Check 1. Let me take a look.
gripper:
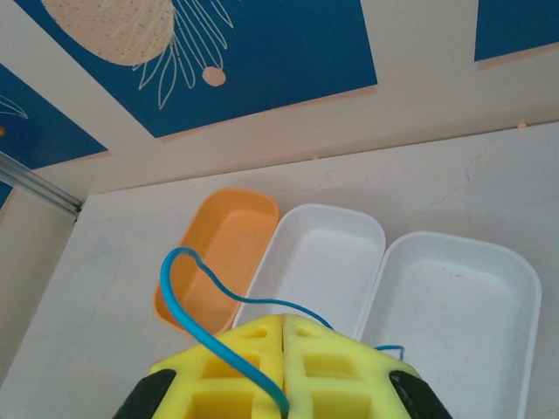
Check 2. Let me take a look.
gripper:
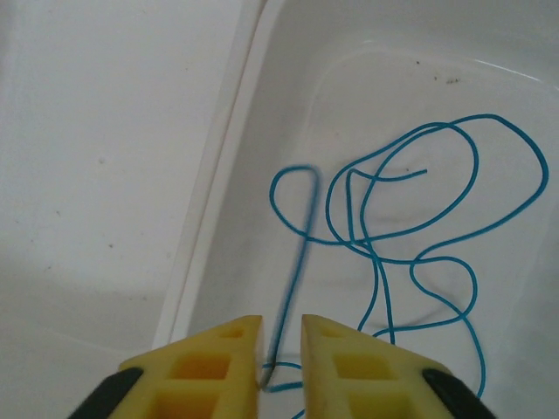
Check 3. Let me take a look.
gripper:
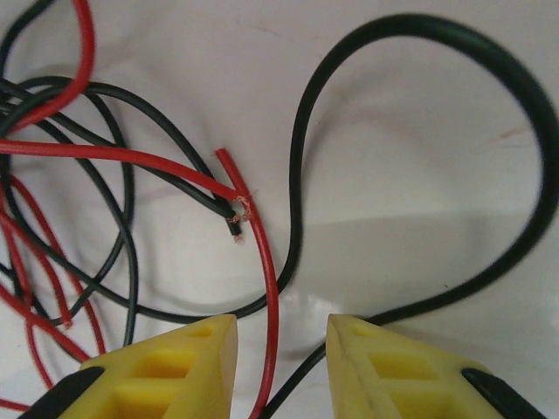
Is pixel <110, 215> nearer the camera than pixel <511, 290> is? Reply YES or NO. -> NO.
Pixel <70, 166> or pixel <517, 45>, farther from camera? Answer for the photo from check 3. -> My answer is pixel <70, 166>.
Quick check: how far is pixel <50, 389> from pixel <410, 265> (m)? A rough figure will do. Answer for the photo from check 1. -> About 0.67 meters.
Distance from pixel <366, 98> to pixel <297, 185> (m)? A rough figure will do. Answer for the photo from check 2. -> Straight line: 0.05 meters.
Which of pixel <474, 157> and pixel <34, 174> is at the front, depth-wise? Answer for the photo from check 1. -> The closer one is pixel <474, 157>.
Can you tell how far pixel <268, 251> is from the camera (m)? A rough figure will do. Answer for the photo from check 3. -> It's about 0.10 meters away.
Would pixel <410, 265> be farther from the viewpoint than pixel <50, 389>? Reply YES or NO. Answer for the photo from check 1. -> NO.
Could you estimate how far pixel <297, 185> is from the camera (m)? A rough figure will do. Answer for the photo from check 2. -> It's about 0.18 meters away.
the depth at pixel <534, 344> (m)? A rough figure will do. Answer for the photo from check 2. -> I'd say 0.16 meters.
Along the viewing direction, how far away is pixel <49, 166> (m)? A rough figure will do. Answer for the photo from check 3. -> I'd estimate 0.14 meters.
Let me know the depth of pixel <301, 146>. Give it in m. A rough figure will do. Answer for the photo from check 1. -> I'd estimate 0.63 meters.
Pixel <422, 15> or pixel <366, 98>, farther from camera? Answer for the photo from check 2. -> I think pixel <366, 98>.
